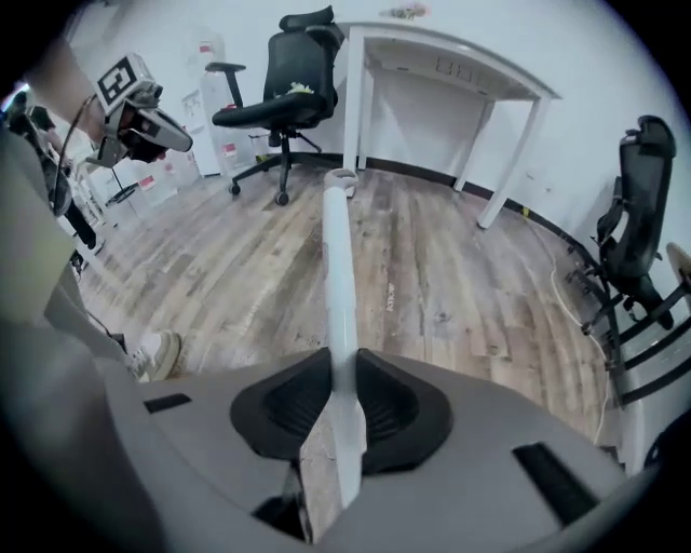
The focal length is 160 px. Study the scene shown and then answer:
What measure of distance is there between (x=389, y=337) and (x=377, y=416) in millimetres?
303

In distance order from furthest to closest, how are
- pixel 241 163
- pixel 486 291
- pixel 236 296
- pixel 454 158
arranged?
pixel 241 163, pixel 454 158, pixel 486 291, pixel 236 296

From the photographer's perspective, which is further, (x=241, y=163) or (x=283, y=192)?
(x=241, y=163)

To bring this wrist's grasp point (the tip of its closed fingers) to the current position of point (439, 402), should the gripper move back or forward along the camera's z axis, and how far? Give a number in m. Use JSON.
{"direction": "back", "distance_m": 0.056}

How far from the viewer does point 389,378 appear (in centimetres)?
7.7

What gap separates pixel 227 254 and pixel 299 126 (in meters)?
0.744

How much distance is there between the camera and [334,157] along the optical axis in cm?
110.5

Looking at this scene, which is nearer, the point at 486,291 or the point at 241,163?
the point at 486,291

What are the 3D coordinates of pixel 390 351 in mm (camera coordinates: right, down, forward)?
(98, 177, 348)

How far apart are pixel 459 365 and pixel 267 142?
1.847 m

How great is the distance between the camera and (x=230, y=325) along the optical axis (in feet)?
1.152

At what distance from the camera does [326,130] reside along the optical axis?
3.147 feet

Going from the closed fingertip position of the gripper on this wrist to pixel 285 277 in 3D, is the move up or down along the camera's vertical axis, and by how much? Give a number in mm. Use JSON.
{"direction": "up", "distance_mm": 45}

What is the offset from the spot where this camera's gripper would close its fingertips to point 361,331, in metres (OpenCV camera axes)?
(0.039, 0.082, 0.270)

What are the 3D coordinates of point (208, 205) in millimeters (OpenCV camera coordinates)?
(-787, -390, 722)

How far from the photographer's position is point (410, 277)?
48.7cm

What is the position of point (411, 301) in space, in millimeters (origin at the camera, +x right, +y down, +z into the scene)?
(179, 77, 433)

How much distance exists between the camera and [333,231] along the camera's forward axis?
0.408 feet

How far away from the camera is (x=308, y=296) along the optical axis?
42.5cm

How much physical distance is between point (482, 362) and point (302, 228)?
0.721 metres

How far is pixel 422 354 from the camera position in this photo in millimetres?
343

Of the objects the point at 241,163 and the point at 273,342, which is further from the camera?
the point at 241,163

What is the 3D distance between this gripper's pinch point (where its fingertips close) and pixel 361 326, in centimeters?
28.9

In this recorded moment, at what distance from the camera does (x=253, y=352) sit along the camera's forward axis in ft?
1.050

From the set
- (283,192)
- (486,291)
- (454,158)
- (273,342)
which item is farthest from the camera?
(454,158)

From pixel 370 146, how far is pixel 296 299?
118.6cm

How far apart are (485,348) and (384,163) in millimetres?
1268
